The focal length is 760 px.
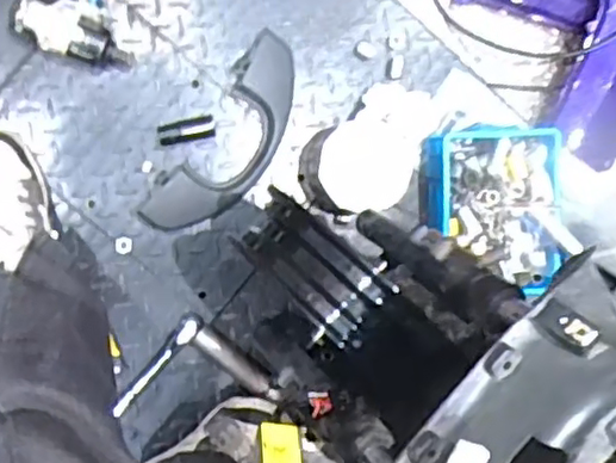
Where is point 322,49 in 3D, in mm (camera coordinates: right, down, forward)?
(21, -263, 1109)

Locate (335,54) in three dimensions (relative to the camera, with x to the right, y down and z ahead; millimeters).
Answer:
(39, -256, 1110)

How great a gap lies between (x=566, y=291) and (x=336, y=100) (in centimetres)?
61.8

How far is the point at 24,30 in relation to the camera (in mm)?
1064

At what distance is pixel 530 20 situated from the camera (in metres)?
1.305

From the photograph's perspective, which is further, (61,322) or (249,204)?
(249,204)

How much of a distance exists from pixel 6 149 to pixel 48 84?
0.124 meters

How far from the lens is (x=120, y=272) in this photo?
42.92 inches

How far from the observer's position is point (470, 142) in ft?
3.520

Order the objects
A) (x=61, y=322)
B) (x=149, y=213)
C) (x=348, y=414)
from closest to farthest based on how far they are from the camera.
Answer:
(x=348, y=414)
(x=61, y=322)
(x=149, y=213)

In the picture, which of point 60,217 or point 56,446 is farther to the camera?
point 60,217

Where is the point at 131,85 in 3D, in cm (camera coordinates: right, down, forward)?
(-25.5, -21.2, 109.7)

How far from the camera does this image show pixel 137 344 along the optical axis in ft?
3.571

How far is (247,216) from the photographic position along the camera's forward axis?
1.101 meters

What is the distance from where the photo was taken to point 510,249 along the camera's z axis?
3.490 ft

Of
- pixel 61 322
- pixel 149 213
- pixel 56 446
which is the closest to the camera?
pixel 56 446

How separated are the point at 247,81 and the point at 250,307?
0.325 metres

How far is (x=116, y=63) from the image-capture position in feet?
3.577

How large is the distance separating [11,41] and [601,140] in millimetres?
947

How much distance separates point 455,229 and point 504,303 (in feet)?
1.176

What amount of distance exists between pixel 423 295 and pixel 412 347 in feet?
0.278

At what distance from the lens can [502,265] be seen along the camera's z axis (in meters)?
1.064

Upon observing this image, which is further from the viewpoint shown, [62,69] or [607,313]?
[62,69]
